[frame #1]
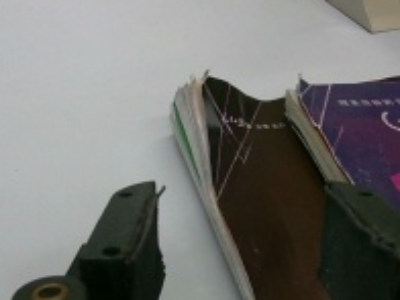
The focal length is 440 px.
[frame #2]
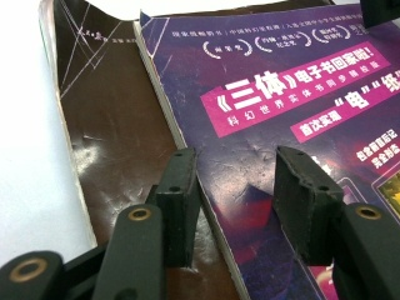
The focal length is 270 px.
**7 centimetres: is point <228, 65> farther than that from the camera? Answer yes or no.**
Yes

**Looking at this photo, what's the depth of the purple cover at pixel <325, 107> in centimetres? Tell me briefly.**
Somewhere near 14.0 centimetres.

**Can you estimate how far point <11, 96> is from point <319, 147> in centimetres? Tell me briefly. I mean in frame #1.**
It's about 15.6 centimetres.

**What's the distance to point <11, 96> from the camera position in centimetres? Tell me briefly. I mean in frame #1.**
It's about 22.8 centimetres away.

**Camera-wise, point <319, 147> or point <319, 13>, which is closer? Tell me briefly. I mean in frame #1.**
Point <319, 147> sits closer.

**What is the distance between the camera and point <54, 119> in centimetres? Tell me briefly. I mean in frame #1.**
It's roughly 21.2 centimetres from the lens.

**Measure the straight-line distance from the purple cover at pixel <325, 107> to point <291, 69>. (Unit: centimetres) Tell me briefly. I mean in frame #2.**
Just about 2.9 centimetres.

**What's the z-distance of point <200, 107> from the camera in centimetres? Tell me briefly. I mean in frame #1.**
Depth: 16.7 centimetres.

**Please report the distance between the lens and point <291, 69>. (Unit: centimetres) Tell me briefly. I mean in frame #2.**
15.2 centimetres from the camera.

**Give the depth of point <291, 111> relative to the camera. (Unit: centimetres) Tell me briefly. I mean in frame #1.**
18.8 centimetres or so.

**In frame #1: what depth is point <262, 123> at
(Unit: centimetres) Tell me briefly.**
19.0 centimetres, roughly.

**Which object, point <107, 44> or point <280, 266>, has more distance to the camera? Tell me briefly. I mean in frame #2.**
Point <107, 44> lies farther out.

